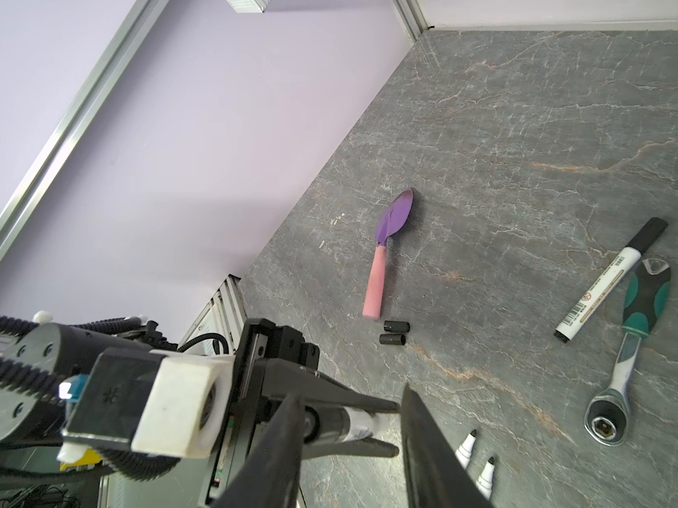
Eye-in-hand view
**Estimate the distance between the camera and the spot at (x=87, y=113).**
The depth is 448 mm.

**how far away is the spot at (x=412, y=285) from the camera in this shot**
399 mm, roughly.

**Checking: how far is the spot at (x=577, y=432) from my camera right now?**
That's 244 mm.

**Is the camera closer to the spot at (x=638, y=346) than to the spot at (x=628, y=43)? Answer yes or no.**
Yes

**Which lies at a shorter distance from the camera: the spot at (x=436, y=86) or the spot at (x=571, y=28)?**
It's the spot at (x=571, y=28).

